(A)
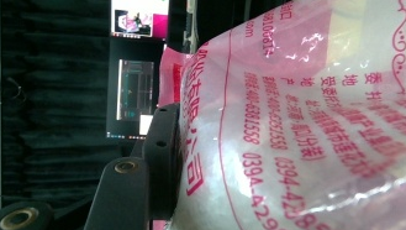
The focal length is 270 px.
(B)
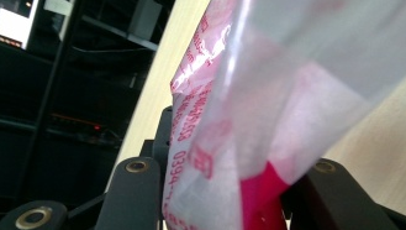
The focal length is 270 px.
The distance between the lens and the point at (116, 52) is 177 centimeters.
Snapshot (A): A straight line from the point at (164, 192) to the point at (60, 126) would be 259 centimeters long.
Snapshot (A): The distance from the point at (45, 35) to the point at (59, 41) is 12 centimeters.
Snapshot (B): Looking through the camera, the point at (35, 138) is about 127 centimeters away.
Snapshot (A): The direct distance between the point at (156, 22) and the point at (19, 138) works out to 161 centimeters.
